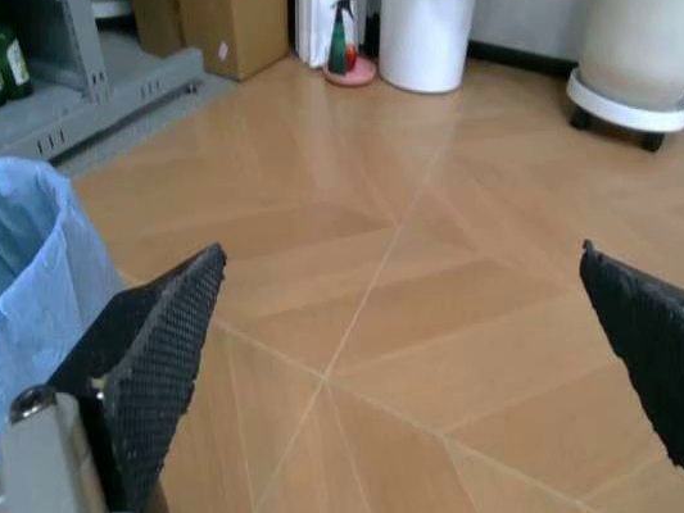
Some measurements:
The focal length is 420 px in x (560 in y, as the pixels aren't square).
The depth of point column 253, row 146 exceeds that of point column 363, row 290 by 16.0 in.
Comparing point column 208, row 436 and point column 343, row 21, the smaller distance from the camera belongs to point column 208, row 436.
A string stretched from point column 343, row 21 to point column 593, row 75 would measure 35.4 in.
Point column 363, row 290 and point column 208, row 436 are 14.3 in apart.
